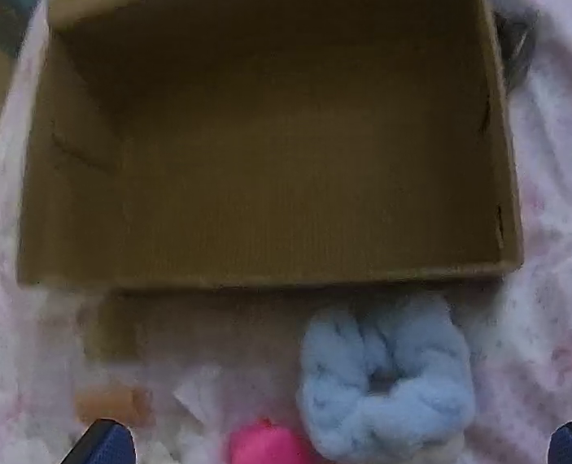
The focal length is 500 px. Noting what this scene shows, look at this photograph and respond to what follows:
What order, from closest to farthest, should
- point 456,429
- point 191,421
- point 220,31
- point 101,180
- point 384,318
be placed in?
1. point 456,429
2. point 384,318
3. point 191,421
4. point 220,31
5. point 101,180

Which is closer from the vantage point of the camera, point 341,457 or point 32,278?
point 341,457

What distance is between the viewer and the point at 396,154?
28.9 centimetres

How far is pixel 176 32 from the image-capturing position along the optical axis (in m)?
0.297

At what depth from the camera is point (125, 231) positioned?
345 millimetres

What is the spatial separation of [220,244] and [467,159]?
15.8 cm

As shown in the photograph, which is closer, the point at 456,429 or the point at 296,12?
the point at 456,429

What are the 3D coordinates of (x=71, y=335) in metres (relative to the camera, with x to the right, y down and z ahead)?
(-0.151, 0.068, 0.320)

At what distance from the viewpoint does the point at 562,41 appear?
1.025ft

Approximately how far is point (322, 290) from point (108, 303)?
15.2 centimetres

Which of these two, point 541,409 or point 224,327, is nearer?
point 541,409

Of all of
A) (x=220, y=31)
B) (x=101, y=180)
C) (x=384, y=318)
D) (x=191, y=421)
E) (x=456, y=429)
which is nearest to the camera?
(x=456, y=429)

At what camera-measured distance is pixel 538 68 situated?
1.049 feet

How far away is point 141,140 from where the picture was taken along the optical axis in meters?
0.355

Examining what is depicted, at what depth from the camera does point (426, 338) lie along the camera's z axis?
0.210 metres

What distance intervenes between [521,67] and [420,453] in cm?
25.0

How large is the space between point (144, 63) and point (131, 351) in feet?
0.644

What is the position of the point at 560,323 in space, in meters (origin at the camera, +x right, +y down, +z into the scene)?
(0.134, 0.043, 0.215)

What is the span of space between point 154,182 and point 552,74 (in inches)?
11.61

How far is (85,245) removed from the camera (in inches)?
13.53

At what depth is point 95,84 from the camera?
0.354 metres

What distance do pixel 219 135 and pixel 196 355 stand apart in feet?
0.477

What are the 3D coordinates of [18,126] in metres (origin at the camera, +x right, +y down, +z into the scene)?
(-0.279, -0.114, 0.459)
